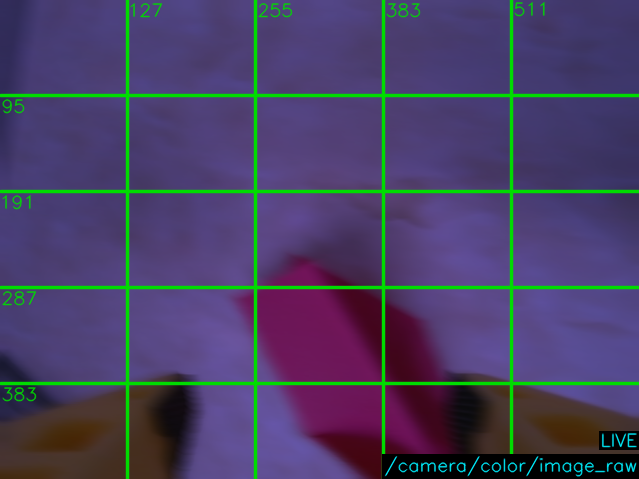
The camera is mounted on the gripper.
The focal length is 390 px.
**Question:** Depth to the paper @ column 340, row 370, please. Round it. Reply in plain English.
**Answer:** The range from the camera to the paper @ column 340, row 370 is 19 cm.

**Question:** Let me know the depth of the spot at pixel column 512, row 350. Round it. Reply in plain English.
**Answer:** Looking through the camera, the spot at pixel column 512, row 350 is about 19 cm away.

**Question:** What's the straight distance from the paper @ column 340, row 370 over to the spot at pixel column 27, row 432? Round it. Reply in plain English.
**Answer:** Between the paper @ column 340, row 370 and the spot at pixel column 27, row 432, the distance is 14 cm.

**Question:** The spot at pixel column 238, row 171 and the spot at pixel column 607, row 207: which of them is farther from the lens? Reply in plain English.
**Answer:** Depth comparison of the spot at pixel column 238, row 171 and the spot at pixel column 607, row 207: the farther is the spot at pixel column 238, row 171.

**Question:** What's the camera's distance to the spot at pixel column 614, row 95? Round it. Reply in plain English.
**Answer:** In this image, the depth of the spot at pixel column 614, row 95 is roughly 17 cm.

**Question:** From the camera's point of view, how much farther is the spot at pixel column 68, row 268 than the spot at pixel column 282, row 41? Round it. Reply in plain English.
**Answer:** Relative to the spot at pixel column 282, row 41, the spot at pixel column 68, row 268 is further back by 13 cm.

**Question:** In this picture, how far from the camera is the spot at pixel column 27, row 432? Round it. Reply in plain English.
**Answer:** Seen from the camera, the spot at pixel column 27, row 432 lies at a depth of 7 cm.

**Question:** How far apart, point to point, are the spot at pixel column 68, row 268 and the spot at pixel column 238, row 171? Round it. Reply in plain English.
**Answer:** The spot at pixel column 68, row 268 and the spot at pixel column 238, row 171 sit about 25 cm from each other.

